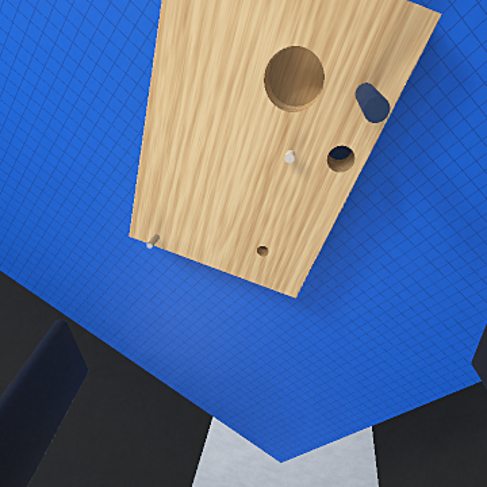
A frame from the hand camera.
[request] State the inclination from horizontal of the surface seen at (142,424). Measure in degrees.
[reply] 90°
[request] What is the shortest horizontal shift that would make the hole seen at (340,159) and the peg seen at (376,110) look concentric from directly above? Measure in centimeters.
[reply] 3.8 centimetres
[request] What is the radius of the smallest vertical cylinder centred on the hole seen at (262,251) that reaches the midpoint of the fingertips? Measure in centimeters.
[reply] 6.7 centimetres
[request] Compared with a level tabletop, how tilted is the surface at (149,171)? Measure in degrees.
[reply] 0°
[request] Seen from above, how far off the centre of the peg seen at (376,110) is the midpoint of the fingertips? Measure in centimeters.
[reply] 5.4 centimetres
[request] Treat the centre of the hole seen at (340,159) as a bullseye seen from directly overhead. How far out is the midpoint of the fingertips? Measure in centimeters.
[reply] 2.3 centimetres
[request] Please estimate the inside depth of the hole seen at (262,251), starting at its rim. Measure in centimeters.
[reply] 1.0 centimetres
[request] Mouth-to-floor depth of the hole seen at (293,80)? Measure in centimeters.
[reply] 2.0 centimetres
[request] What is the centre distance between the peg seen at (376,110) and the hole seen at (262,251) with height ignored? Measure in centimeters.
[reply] 12.1 centimetres
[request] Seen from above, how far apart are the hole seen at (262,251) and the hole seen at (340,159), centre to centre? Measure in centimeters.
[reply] 8.4 centimetres
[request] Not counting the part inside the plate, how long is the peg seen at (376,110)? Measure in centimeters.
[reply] 5.2 centimetres
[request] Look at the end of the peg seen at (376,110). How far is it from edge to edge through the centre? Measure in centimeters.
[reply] 1.1 centimetres
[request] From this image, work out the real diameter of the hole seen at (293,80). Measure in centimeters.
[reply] 3.3 centimetres
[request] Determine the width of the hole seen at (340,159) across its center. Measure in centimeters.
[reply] 1.6 centimetres
